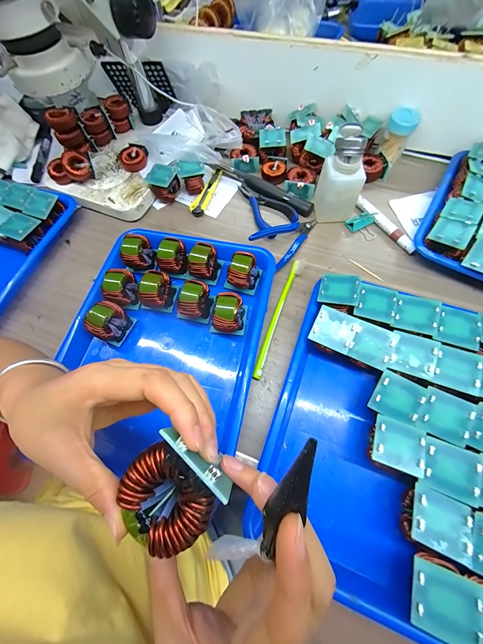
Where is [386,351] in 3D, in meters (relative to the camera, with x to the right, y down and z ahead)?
(0.163, 0.033, 0.283)

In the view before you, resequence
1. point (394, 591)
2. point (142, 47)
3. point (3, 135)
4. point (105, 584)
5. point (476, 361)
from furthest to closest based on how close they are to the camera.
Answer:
point (3, 135) → point (142, 47) → point (476, 361) → point (394, 591) → point (105, 584)

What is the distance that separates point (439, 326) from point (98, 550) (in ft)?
1.318

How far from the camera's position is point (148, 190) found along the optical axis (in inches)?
17.23

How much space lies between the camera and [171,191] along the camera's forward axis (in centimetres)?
43.6

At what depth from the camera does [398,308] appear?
303 mm

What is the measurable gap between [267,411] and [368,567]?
0.170 m

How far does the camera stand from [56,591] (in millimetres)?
171

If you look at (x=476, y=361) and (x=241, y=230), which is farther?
(x=241, y=230)

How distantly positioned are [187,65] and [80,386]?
611 mm

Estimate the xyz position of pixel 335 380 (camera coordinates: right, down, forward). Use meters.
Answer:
(0.120, 0.074, 0.319)

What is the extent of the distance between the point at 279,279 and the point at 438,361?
218mm

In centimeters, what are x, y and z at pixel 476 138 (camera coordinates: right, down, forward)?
(39.1, -30.5, 41.8)

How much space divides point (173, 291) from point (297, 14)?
66.9cm

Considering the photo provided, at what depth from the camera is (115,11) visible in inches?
13.30

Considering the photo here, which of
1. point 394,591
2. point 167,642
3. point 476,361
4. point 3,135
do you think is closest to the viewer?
point 167,642

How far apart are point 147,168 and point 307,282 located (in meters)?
0.346

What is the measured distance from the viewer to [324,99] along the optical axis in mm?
445

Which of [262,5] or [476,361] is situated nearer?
[476,361]

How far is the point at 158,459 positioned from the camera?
0.127 meters

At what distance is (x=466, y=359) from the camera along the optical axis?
10.75 inches

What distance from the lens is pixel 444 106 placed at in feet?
1.312
